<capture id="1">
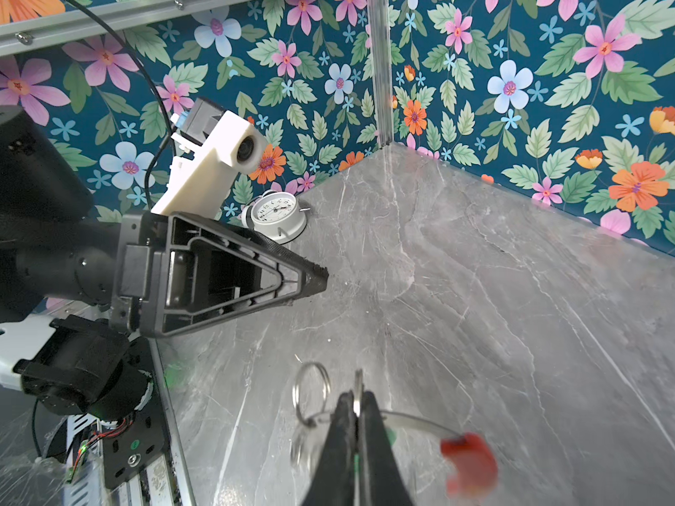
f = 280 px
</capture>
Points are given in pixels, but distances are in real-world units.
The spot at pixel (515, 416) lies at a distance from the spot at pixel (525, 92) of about 52.0 centimeters.
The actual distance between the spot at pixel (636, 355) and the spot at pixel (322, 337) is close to 41.6 centimeters.
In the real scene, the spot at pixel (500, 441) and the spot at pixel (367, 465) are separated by 34.4 centimeters, point to point.
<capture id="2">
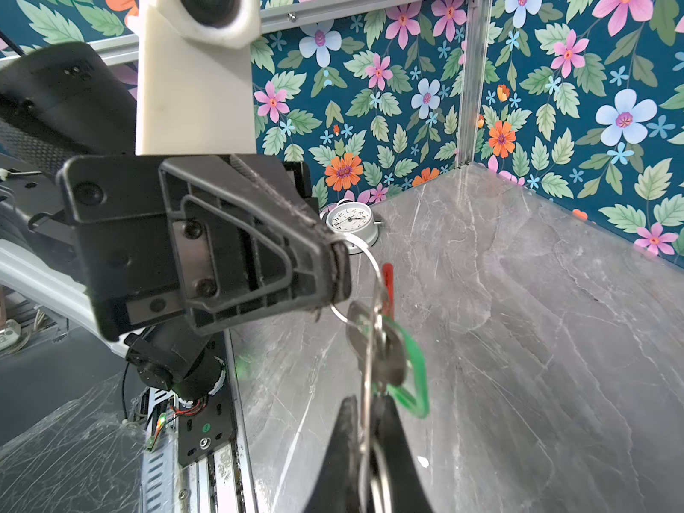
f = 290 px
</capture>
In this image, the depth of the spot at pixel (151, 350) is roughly 34.4 centimeters.
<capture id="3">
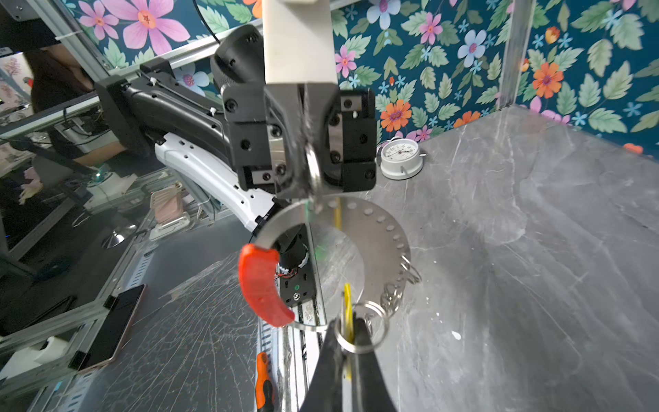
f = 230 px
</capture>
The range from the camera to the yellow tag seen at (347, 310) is 9.5 centimeters.
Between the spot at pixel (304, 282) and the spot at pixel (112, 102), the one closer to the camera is the spot at pixel (112, 102).
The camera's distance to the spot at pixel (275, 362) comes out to 37.6 centimeters.
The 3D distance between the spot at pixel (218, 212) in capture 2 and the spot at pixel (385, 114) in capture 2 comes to 69.0 centimeters.
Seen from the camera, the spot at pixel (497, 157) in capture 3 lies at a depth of 58.8 centimeters.
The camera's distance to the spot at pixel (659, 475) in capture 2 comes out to 28.3 centimeters.
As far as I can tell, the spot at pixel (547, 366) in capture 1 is 35.6 centimeters from the camera.
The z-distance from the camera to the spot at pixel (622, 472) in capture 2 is 29.1 centimeters.
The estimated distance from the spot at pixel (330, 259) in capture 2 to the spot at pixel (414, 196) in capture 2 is 69.6 centimeters.
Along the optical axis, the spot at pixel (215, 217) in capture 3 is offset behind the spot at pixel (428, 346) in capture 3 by 36.8 centimeters.
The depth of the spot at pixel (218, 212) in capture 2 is 9.7 centimeters.
